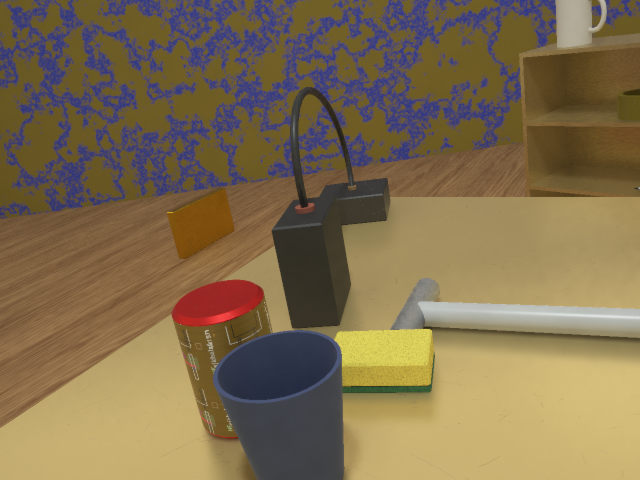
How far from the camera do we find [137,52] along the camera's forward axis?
148.40 inches

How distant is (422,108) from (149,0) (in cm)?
184.2

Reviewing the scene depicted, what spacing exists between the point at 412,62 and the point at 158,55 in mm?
1623

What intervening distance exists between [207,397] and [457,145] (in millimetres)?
3564

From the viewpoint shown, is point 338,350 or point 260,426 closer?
point 260,426

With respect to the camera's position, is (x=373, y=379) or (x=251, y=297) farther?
(x=373, y=379)

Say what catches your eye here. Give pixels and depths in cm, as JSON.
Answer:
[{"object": "cup", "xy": [293, 421], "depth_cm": 35.5}, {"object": "hammer", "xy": [512, 316], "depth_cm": 53.4}]

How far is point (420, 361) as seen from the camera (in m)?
0.475

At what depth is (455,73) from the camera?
364.7cm

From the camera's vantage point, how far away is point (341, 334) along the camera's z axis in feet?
1.768

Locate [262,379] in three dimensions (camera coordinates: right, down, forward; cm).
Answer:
(-4.2, 10.2, 42.6)

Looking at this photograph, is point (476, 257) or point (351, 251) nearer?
point (476, 257)

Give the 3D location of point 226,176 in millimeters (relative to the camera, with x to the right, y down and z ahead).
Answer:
(-641, -436, 4012)

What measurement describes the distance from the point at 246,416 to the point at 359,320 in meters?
0.277

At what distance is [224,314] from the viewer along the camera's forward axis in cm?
43.3

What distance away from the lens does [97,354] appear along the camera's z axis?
1982mm

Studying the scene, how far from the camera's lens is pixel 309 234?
1.911 feet

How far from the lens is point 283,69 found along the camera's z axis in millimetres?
3728
